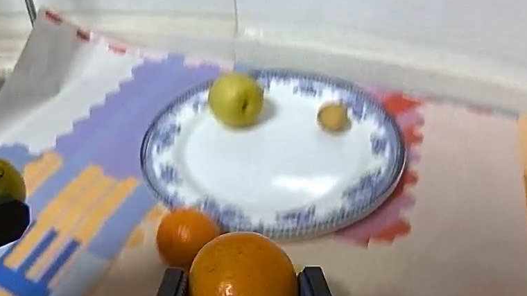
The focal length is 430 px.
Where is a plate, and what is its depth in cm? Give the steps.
Location: (280, 177)
Opposite edges: (146, 132), (402, 173)
Size in pixels = sqrt((402 - 146)**2 + (173 - 132)**2) = 259 px
Physical size ~ 21.7 cm
Depth = focal length * physical size / size in pixels = 430 * 21.7 / 259 = 36.0 cm
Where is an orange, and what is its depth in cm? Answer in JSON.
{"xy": [242, 276], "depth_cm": 10.4}
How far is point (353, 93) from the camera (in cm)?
39.9
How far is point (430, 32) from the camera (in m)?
0.369
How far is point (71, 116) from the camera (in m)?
0.432
